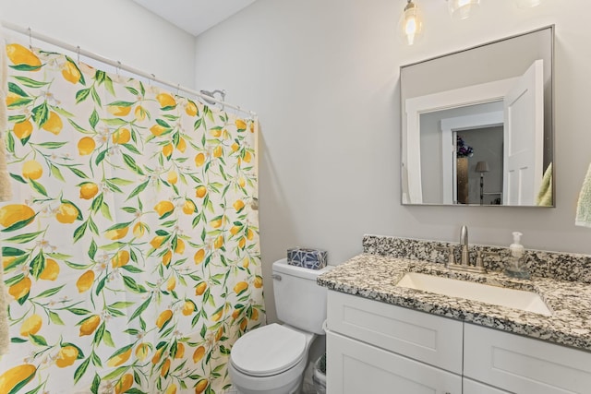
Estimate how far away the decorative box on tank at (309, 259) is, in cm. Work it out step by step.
Endpoints: (286, 255), (327, 261)
True size ~ 24.8 cm
Apparent size = sqrt((327 - 286)**2 + (261 - 255)**2) = 41 px
Focal length ~ 270 px
Depth = focal length * true size / apparent size = 270 * 24.8 / 41 = 163.3 cm
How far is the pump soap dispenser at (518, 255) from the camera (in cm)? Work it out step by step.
Endpoints: (514, 231), (522, 279)
True size ~ 19.4 cm
Apparent size = sqrt((522 - 514)**2 + (279 - 231)**2) = 49 px
Depth = focal length * true size / apparent size = 270 * 19.4 / 49 = 106.9 cm
